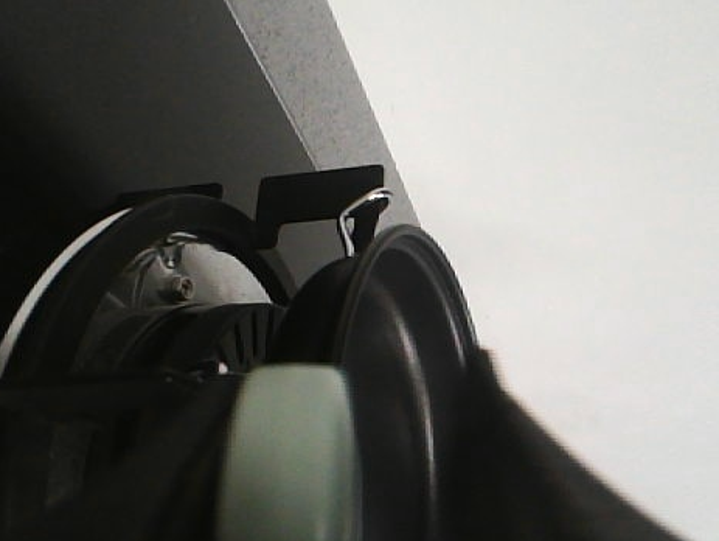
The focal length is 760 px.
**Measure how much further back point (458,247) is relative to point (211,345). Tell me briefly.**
About 14.1 inches.

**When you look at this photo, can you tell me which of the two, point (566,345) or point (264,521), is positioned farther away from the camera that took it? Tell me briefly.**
That's point (566,345).

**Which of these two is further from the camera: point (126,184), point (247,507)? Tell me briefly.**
Point (126,184) is farther.

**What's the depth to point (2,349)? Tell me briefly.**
Maybe 7.3 inches.

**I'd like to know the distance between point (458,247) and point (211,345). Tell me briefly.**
approx 14.9 inches

